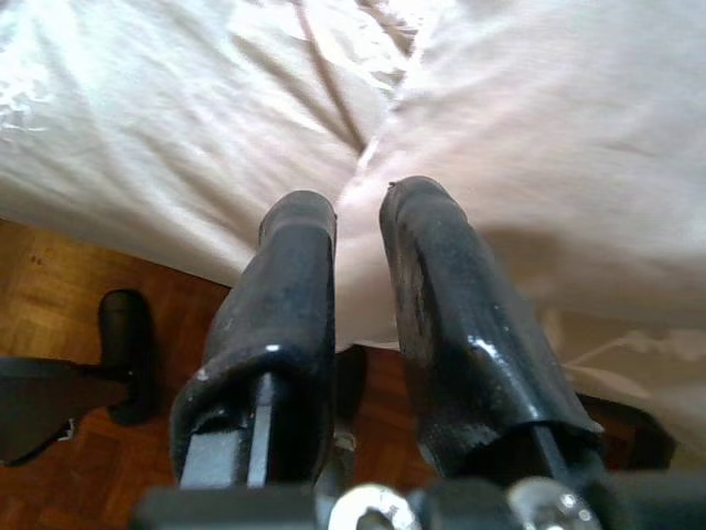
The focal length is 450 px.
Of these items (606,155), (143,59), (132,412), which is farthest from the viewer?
(132,412)

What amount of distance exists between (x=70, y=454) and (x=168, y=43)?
2.208 feet

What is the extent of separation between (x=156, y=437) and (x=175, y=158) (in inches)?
22.42

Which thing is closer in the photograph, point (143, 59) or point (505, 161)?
point (505, 161)

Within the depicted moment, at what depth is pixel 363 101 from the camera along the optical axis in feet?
0.787

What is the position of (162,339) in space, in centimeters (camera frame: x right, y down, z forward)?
(-29.2, 12.3, 68.1)

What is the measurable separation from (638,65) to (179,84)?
0.225 metres

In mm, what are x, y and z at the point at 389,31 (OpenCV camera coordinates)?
(20, -124, 241)

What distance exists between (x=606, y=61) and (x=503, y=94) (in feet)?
0.097

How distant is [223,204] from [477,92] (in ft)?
0.528

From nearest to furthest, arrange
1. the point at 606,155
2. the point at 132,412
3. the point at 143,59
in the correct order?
the point at 606,155, the point at 143,59, the point at 132,412

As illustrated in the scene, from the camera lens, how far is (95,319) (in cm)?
68.1

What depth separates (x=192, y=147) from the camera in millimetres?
255

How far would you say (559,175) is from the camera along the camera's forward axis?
5.53 inches

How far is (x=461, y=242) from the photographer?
0.071 meters

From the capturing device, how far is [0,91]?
25.5cm

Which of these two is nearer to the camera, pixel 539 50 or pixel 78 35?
pixel 539 50

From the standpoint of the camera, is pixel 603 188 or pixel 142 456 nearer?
pixel 603 188

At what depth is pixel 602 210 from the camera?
0.457 feet

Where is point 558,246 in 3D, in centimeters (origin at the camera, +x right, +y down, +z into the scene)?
(6.9, -0.4, 15.0)

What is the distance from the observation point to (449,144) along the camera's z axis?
0.511ft

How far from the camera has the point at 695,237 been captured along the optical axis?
13.4 cm

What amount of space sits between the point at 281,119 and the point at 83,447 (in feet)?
2.186
